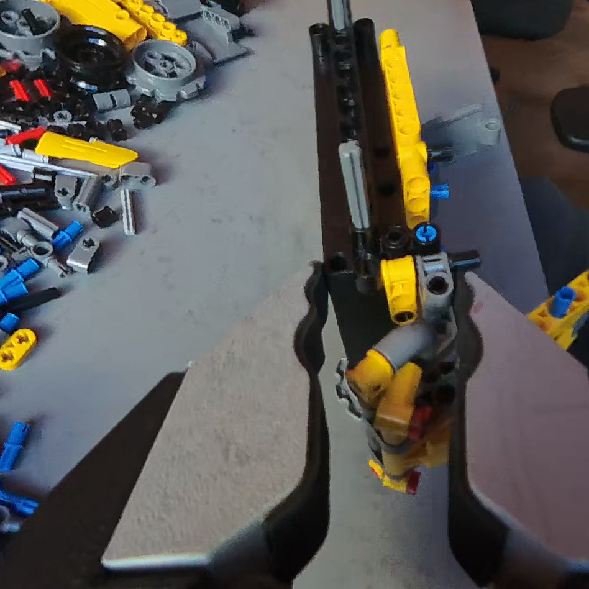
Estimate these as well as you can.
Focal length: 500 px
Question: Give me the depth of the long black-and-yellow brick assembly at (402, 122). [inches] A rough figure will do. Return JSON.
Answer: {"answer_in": 6}

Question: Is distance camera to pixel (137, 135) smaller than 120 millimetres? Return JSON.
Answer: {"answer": false}

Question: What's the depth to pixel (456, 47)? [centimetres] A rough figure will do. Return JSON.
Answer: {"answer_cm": 37}

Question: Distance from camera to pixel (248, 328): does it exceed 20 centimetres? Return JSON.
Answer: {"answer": false}

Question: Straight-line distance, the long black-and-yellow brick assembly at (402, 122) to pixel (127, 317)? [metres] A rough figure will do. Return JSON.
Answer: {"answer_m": 0.14}

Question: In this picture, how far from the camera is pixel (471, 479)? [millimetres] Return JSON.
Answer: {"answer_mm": 68}

